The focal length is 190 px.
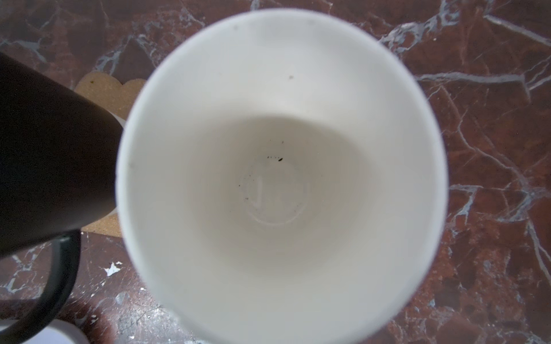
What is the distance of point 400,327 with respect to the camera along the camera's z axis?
16.4cm

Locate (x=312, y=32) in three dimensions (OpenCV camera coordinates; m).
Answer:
(0.012, -0.035, 0.052)

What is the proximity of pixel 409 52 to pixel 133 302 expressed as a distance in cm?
30.6

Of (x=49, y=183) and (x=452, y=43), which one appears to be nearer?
(x=49, y=183)

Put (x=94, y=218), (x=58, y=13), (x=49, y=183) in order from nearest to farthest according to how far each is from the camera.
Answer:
(x=49, y=183), (x=94, y=218), (x=58, y=13)

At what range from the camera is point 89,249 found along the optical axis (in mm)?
162

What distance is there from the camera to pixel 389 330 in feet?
0.539

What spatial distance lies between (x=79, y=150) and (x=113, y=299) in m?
0.138

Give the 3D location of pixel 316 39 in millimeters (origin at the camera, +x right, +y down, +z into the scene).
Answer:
(13, -34, 53)

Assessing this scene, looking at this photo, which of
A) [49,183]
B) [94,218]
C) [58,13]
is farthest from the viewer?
[58,13]

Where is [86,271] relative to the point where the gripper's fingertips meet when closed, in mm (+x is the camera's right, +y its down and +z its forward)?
(-150, 27, 67)

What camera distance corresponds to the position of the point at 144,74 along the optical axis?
0.164 m

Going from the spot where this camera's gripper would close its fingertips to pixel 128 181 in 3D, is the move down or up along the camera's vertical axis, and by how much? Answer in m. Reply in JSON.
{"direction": "up", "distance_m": 0.048}

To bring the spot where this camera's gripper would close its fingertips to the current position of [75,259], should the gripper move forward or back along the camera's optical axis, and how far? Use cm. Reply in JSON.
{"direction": "forward", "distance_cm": 2.1}

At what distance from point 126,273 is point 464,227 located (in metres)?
0.288

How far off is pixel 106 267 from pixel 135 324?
5.1cm

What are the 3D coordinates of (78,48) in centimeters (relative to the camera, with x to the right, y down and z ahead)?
(-15.9, -9.9, 16.3)

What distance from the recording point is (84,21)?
0.537ft

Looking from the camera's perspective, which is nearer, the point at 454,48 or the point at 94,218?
the point at 94,218

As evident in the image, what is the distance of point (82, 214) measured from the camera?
10.0 cm

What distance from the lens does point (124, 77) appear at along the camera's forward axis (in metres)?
0.164

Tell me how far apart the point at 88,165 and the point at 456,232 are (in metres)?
0.262

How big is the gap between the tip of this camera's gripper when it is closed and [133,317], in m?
0.143

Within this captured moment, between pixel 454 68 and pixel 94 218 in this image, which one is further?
pixel 454 68

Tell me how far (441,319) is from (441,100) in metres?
0.175

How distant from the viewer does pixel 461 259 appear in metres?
0.166

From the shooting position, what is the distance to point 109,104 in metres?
0.156
